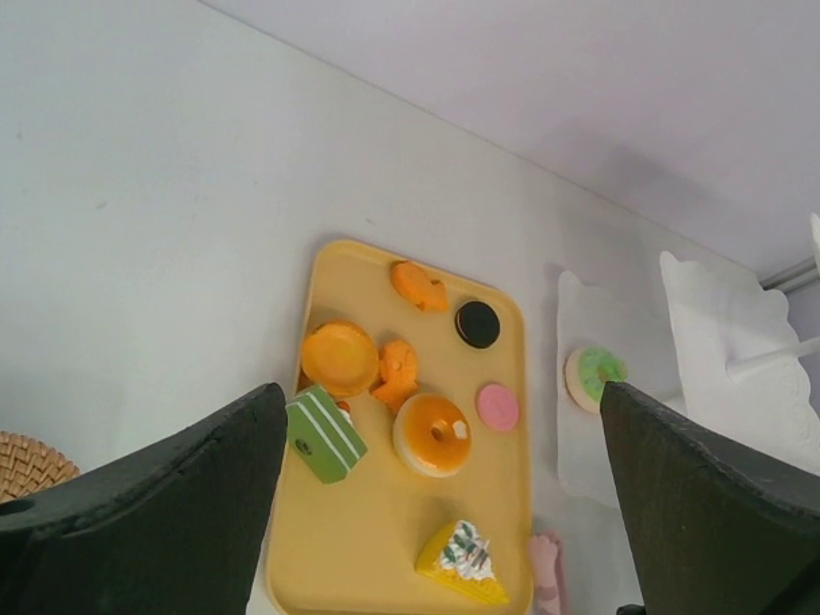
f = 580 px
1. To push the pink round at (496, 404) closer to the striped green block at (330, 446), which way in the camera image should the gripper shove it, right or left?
left
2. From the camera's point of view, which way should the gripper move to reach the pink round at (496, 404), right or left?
right
